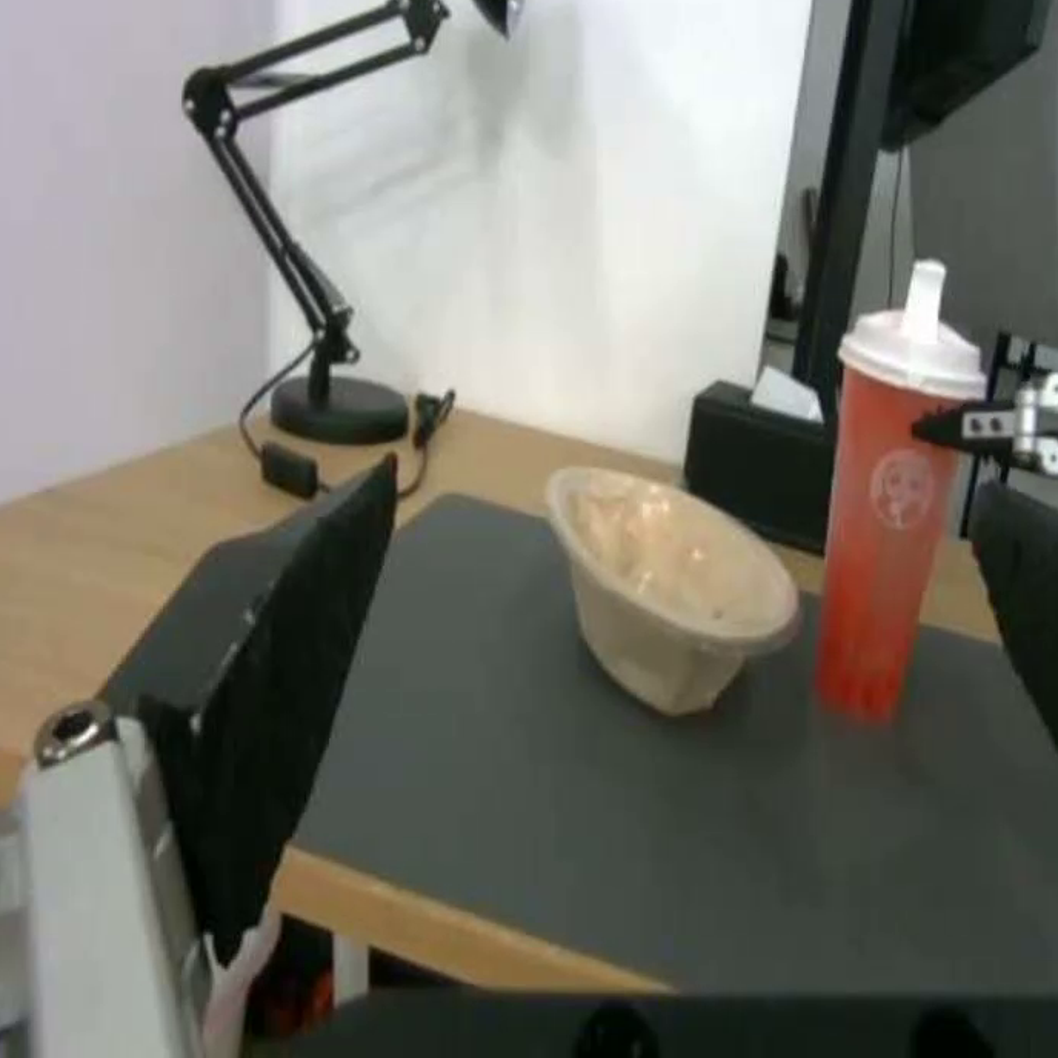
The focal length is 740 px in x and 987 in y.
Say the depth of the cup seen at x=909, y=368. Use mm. Maybe 427 millimetres.
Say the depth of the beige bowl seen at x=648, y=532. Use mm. Maybe 571 millimetres.
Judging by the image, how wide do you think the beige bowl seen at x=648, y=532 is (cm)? It measures about 18.1 centimetres.
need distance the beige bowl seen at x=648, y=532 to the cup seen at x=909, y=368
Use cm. Best guess: 21.8 centimetres.
